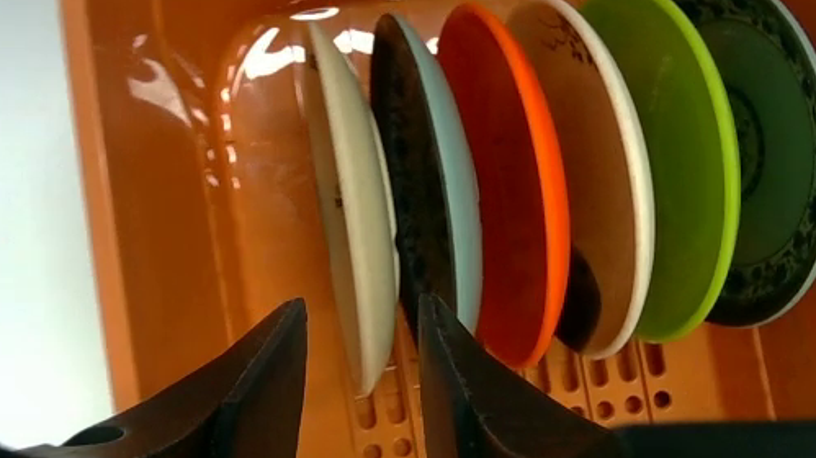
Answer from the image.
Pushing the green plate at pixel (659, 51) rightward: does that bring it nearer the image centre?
No.

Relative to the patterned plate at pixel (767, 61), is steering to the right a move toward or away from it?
Toward.

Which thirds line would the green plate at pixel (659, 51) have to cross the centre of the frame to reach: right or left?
Left.

